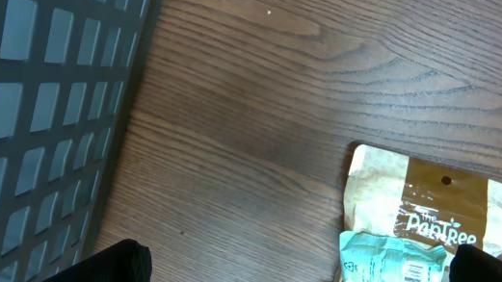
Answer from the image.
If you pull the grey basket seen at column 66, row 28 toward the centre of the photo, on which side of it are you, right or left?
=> right
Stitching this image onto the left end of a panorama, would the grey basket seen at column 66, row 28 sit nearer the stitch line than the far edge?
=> no
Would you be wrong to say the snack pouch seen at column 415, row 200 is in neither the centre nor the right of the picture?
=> yes
